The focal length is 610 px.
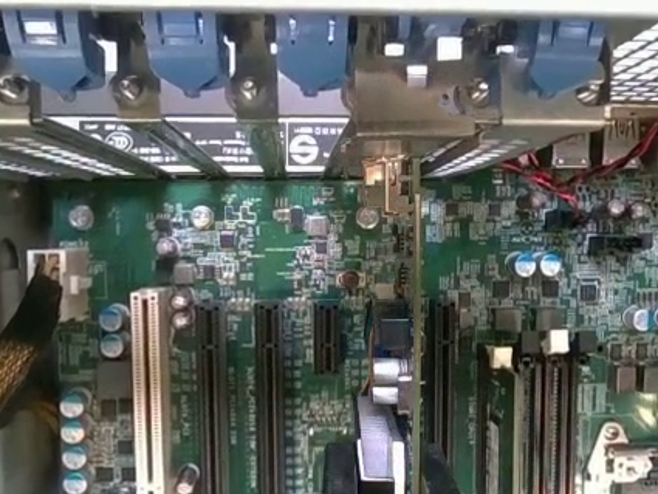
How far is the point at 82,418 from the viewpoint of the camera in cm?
21.0

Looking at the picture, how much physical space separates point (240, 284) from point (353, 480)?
0.350 ft

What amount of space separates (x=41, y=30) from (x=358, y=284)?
0.476 feet

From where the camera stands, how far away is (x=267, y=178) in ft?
0.712

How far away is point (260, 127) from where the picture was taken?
0.119m

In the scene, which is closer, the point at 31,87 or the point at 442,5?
the point at 442,5

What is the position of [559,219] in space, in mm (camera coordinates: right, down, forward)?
(80, -10, 211)

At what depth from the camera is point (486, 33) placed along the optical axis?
106mm

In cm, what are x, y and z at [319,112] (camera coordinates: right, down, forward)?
(-0.2, -2.4, 11.2)

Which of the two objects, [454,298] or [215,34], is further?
[454,298]

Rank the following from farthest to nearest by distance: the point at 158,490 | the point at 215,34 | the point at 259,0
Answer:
the point at 158,490 > the point at 215,34 > the point at 259,0

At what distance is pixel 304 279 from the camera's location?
21.8cm

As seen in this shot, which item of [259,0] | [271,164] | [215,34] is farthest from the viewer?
[271,164]

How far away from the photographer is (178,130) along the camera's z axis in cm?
12.4

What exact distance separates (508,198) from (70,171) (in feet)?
0.484

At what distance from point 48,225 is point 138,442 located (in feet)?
0.267

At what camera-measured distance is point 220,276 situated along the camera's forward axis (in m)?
0.216

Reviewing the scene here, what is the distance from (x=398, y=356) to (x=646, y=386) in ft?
0.421

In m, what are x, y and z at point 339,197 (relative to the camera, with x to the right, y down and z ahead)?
(0.004, -0.017, 0.218)

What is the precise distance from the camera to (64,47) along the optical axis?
93 millimetres

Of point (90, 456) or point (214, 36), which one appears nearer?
point (214, 36)

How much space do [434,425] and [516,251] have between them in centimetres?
7.0

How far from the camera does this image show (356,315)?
0.219m
